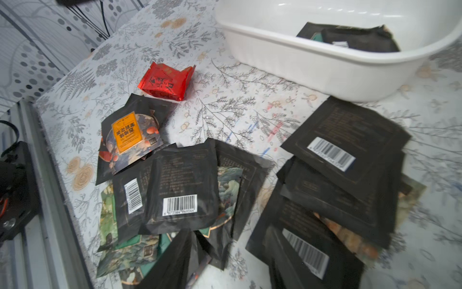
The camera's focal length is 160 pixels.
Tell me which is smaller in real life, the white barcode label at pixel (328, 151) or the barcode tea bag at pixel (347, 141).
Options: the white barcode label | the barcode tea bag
the white barcode label
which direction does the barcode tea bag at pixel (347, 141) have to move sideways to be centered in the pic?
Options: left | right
left
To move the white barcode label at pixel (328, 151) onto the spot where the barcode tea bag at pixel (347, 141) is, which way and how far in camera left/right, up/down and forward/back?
Right by 1.8 centimetres; up by 0.9 centimetres; forward by 0.0 centimetres.
